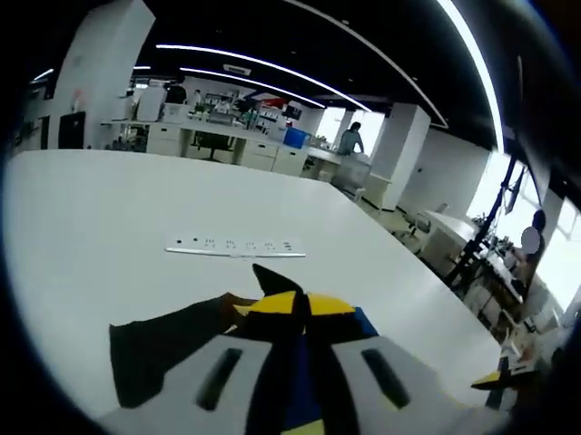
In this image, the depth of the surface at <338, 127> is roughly 5.7 meters.
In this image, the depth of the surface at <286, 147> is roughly 2.3 meters.
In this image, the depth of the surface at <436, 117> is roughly 3.3 meters.
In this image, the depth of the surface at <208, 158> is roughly 2.9 meters.
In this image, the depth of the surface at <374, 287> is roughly 0.4 meters.
